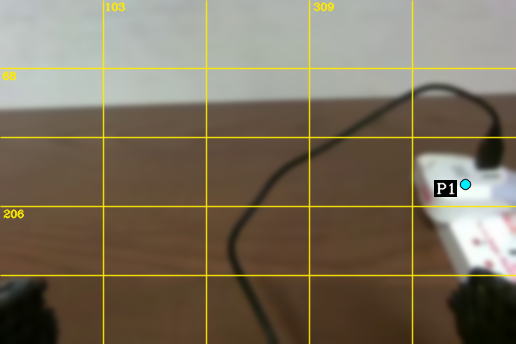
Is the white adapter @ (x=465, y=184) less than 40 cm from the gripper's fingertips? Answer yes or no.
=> Yes.
